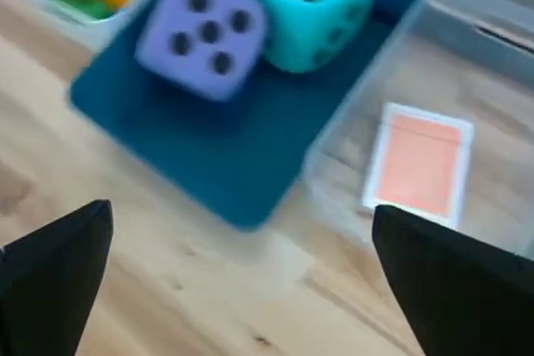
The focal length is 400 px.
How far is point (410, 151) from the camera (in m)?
0.306
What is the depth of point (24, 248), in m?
0.076
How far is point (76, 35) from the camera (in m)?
0.391
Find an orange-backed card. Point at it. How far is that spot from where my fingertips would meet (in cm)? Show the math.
Where the fingertips would meet: at (246, 219), depth: about 10.9 cm
Orange-backed card: at (416, 181), depth: about 29.6 cm
Forward = object depth - fingertip depth = 29.6 - 10.9 = 18.7 cm
Right of the fingertips: about 14.5 cm
Down from the fingertips: about 0.4 cm
Distance = sqrt(forward^2 + right^2 + down^2) = sqrt(18.7^2 + 14.5^2 + 0.4^2) = 23.7 cm
